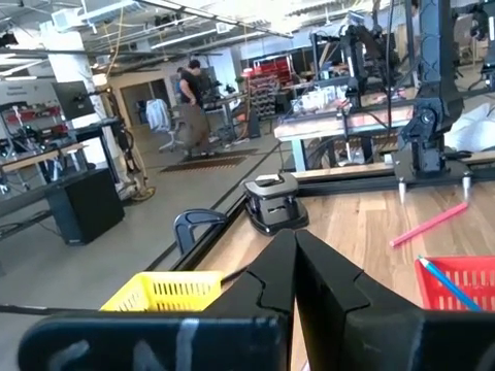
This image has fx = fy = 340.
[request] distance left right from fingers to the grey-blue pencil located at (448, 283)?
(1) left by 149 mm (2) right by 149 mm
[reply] 2
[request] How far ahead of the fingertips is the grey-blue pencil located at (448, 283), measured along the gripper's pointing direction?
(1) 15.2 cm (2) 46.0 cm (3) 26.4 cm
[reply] 1
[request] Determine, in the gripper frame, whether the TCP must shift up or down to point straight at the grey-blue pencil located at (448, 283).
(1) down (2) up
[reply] 1
